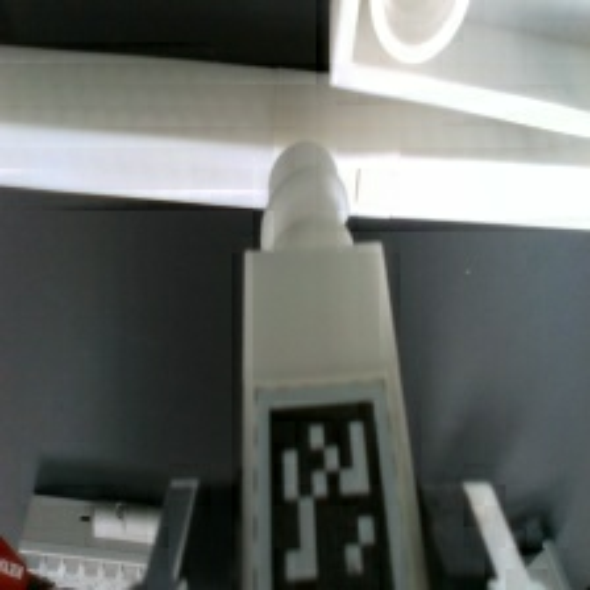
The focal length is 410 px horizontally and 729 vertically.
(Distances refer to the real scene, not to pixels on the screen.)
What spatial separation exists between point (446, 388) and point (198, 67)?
215 millimetres

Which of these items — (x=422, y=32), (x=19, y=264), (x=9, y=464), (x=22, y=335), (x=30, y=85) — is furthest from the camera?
(x=9, y=464)

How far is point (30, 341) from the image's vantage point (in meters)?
0.297

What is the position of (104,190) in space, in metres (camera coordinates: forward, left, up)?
(0.181, 0.085, 0.024)

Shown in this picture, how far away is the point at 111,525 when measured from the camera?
42.6cm

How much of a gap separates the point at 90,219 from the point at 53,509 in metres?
0.276

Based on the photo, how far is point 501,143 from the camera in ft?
0.557

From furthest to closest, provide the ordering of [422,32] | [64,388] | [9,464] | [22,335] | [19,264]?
[9,464] > [64,388] > [22,335] > [19,264] > [422,32]

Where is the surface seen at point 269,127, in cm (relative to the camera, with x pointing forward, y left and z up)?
(17.4, 1.2, 3.8)

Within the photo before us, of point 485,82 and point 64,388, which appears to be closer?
point 485,82

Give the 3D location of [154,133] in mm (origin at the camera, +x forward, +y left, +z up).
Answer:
(171, 59, 36)

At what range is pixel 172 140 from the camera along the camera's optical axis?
170 millimetres

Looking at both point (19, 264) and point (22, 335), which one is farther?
point (22, 335)

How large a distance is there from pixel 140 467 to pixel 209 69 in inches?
10.74

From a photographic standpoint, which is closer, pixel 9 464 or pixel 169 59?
pixel 169 59

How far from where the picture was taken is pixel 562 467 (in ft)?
1.160

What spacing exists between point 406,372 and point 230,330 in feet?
0.410

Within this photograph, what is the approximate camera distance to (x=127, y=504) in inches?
16.87

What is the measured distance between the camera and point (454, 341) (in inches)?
10.88

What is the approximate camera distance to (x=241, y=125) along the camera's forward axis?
17.4cm

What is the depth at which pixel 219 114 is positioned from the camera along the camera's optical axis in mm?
175

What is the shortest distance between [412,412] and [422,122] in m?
0.177

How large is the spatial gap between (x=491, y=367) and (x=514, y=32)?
0.510 feet
